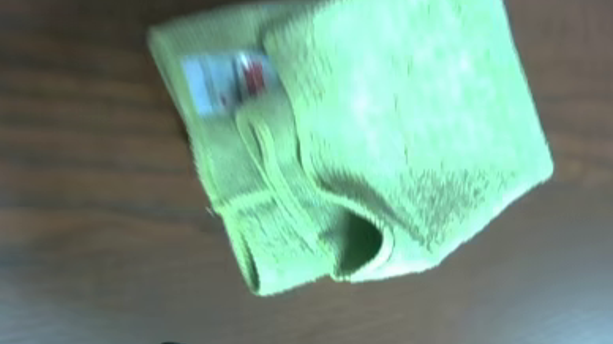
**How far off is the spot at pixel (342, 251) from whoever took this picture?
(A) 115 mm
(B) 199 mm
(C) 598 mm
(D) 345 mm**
(B) 199 mm

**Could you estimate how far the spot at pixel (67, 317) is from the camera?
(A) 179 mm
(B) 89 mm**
(A) 179 mm

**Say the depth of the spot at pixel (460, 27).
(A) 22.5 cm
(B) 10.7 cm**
(A) 22.5 cm

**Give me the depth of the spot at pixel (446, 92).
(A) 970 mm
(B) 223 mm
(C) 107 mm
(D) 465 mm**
(B) 223 mm

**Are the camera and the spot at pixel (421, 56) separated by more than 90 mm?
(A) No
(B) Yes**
(B) Yes

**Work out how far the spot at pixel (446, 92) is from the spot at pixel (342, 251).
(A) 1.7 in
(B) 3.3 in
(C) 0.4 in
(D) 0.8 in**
(B) 3.3 in

